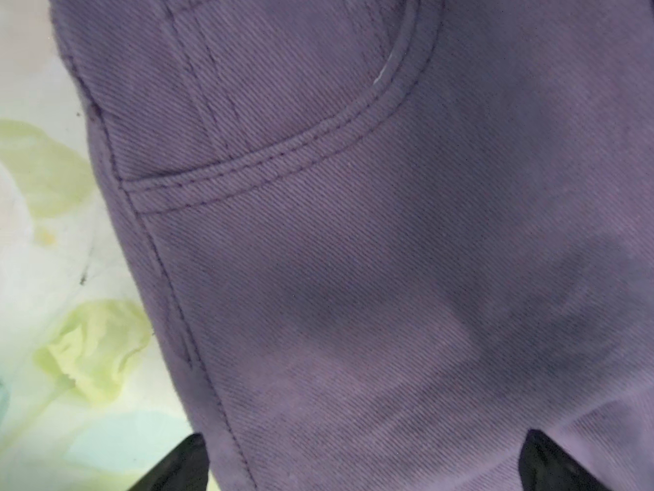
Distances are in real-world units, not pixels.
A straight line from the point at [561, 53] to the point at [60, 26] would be 14.4 cm long.
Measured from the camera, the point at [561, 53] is 9.5 cm away.
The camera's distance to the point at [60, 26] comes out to 9.7 cm.
